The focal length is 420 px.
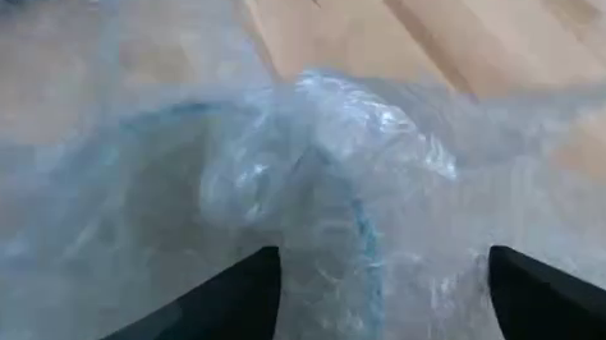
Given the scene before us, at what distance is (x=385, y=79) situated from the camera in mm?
244

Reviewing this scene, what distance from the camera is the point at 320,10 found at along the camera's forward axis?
293mm

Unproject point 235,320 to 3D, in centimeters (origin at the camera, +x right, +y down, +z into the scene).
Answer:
(-1.2, 2.8, 7.6)

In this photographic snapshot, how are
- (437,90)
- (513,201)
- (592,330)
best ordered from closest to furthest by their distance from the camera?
(592,330) → (513,201) → (437,90)

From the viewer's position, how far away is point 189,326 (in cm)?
6.5

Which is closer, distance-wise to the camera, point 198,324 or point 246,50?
point 198,324

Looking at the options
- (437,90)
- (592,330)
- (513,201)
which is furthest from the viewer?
(437,90)

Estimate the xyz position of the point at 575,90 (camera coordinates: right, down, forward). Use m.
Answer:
(0.147, -0.043, 0.210)

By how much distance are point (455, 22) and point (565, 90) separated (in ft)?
0.267

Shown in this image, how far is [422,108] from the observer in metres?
0.224

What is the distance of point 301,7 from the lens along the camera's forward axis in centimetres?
30.0

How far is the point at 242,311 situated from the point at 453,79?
0.199m

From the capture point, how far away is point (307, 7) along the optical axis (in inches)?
11.76

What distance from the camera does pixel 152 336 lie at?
0.062 m

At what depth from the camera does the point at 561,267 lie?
0.165 m

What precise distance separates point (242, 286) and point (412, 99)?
17.9 cm

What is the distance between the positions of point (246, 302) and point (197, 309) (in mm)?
13

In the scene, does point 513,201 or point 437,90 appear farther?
point 437,90

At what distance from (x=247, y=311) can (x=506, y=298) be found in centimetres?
5.8

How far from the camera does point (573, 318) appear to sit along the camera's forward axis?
6.5 cm

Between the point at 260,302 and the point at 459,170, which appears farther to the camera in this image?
the point at 459,170

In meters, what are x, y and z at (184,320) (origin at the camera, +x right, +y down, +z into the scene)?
(-0.019, 0.024, 0.067)

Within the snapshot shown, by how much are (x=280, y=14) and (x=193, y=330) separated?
0.272m
